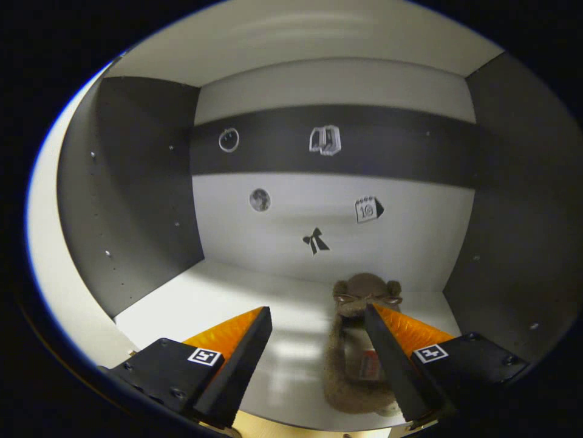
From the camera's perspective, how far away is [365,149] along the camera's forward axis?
0.764 ft

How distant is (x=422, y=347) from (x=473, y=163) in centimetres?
28.1

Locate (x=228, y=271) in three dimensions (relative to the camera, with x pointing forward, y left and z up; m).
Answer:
(0.363, 0.129, -0.116)

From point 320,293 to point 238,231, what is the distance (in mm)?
189

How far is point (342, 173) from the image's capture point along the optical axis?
25.4 centimetres

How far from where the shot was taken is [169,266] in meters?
0.310

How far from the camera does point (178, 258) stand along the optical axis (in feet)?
1.095

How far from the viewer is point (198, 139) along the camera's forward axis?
32.0 centimetres

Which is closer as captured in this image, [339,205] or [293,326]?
[293,326]

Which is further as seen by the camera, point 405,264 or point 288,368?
point 405,264

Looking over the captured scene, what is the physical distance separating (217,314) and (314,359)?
0.158 metres

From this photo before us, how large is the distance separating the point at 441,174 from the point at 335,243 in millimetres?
197

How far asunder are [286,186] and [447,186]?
238mm

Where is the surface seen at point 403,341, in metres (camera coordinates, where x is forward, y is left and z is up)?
(0.074, -0.060, -0.078)

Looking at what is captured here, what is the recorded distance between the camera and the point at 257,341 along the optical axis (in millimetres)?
104

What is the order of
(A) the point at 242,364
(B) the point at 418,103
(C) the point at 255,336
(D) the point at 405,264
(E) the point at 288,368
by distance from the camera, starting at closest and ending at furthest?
(A) the point at 242,364
(C) the point at 255,336
(E) the point at 288,368
(B) the point at 418,103
(D) the point at 405,264

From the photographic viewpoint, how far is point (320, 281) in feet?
1.047

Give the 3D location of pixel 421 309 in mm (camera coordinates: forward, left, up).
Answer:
(218, -194, -158)

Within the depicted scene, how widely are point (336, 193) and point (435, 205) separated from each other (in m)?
0.146

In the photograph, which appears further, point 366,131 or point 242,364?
point 366,131

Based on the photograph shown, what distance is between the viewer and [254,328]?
11.0 centimetres

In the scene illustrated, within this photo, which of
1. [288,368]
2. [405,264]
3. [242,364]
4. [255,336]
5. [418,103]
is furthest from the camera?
[405,264]

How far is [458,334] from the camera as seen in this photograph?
5.57 inches
